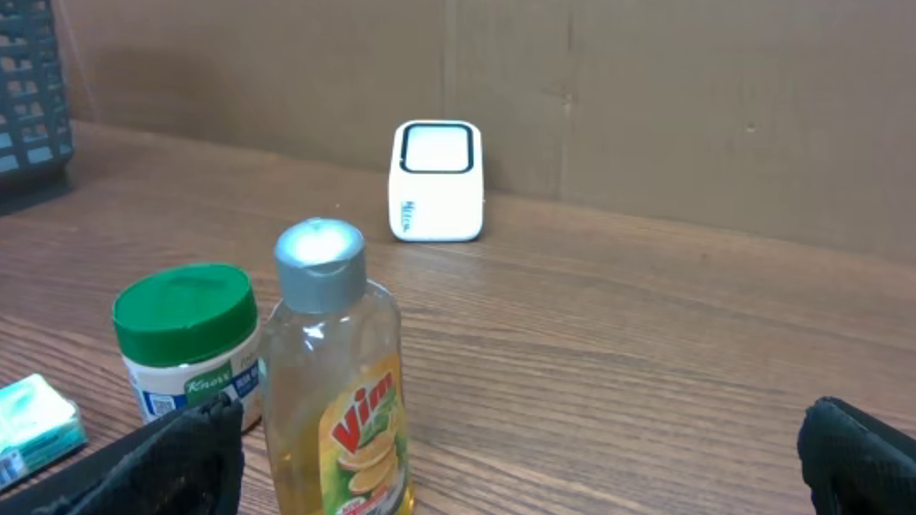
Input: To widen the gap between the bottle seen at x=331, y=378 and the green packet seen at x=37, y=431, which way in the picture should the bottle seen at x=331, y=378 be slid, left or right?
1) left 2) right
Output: 2
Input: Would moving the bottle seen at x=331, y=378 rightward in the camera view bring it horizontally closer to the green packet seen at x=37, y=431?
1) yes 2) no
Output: 2
